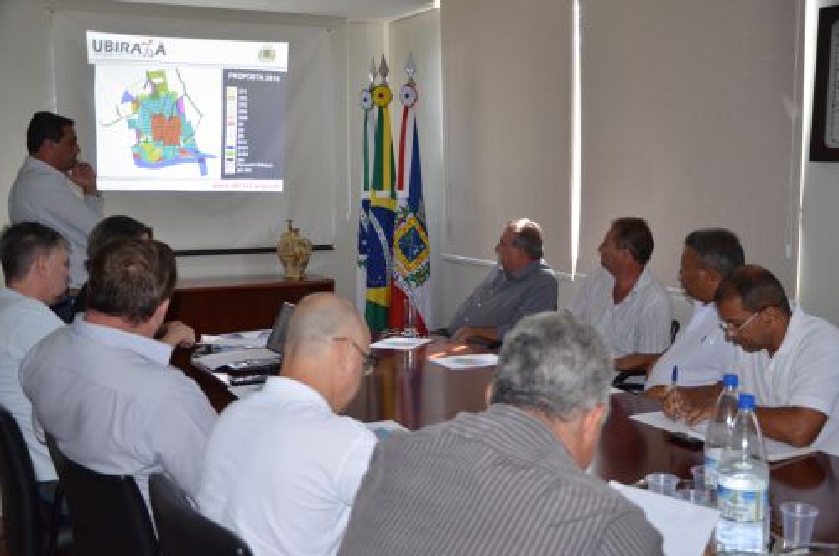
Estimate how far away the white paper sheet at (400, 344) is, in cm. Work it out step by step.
Endpoints: (371, 347), (430, 339)
True size ≈ 26.2 cm
Size in the image = sqrt((430 - 371)^2 + (347 - 339)^2) = 60 px
Focal length ≈ 910 px
Distance from the camera = focal length * true size / size in the image = 910 * 26.2 / 60 = 397.4 cm
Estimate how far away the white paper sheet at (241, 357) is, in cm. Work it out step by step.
Endpoints: (195, 363), (271, 351)
True size ≈ 30.9 cm
Size in the image = sqrt((271 - 195)^2 + (363 - 351)^2) = 77 px
Distance from the camera = focal length * true size / size in the image = 910 * 30.9 / 77 = 365.2 cm
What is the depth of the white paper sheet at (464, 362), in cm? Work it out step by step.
Endpoints: (430, 362), (498, 357)
True size ≈ 26.9 cm
Size in the image = sqrt((498 - 430)^2 + (362 - 357)^2) = 68 px
Distance from the camera = focal length * true size / size in the image = 910 * 26.9 / 68 = 360.0 cm
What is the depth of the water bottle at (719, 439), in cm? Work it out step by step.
Endpoints: (735, 373), (705, 484)
True size ≈ 26.6 cm
Size in the image = sqrt((735 - 705)^2 + (484 - 373)^2) = 115 px
Distance from the camera = focal length * true size / size in the image = 910 * 26.6 / 115 = 210.5 cm
